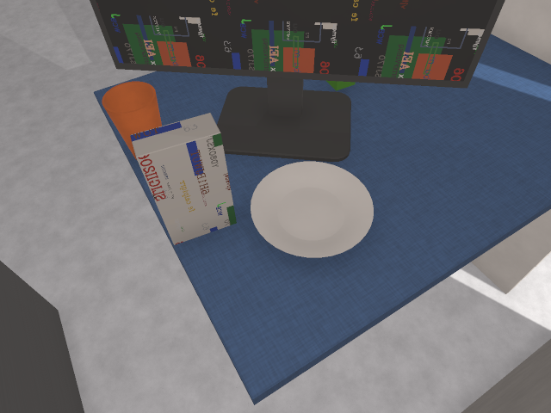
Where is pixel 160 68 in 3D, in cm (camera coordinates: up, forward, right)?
(21.3, 58.6, -17.7)

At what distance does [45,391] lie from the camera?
781mm

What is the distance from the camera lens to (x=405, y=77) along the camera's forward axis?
1.786 ft

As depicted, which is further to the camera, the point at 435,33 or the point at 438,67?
the point at 438,67

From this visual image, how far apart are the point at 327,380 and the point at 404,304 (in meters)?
0.594

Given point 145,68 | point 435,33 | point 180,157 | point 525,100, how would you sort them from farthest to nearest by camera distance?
point 525,100, point 145,68, point 435,33, point 180,157

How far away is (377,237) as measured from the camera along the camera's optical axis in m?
0.498

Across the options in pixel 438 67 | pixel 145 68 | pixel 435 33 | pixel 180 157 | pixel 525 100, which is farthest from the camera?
pixel 525 100

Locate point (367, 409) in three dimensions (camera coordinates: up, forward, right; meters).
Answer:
(-0.490, 0.917, 0.221)

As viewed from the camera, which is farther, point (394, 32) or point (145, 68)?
point (145, 68)

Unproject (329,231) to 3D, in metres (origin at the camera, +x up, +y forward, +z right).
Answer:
(-0.033, 0.500, 0.071)

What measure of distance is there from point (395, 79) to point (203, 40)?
28.0 centimetres

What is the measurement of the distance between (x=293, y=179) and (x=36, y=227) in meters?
1.106

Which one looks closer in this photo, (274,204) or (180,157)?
(180,157)

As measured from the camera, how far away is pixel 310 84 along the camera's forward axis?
71.0 cm

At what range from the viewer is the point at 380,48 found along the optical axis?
51.6cm

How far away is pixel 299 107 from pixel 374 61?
14.1cm

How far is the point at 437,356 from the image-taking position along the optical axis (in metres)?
0.989

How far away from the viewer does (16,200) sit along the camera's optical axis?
4.444 feet

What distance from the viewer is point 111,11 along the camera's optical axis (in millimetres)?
525

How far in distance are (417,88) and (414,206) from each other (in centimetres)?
28.1

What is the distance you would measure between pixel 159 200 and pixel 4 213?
1.201 metres

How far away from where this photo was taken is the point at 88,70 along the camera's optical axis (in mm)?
1856
